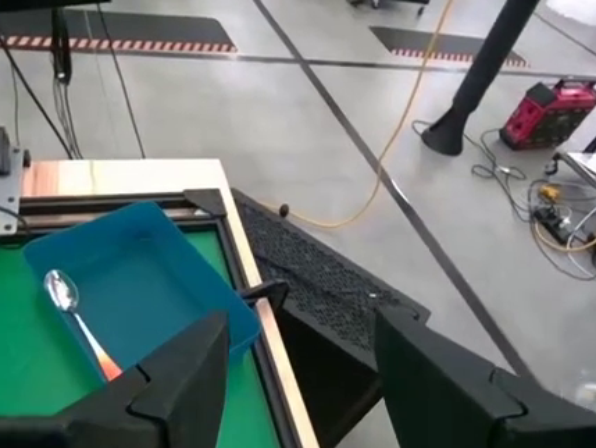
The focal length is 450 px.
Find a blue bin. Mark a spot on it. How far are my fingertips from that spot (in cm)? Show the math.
Where the fingertips would meet: at (300, 330), depth ≈ 10.9 cm
Blue bin: at (147, 278), depth ≈ 63.2 cm
Ahead = object depth - fingertip depth = 63.2 - 10.9 = 52.3 cm
Right of the fingertips ≈ -16.2 cm
Down from the fingertips ≈ 1.7 cm
Distance = √(ahead² + right² + down²) = √(52.3² + (-16.2)² + 1.7²) = 54.8 cm
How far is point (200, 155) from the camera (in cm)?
221.5
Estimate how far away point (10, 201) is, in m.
0.64
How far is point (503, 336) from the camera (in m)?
1.85
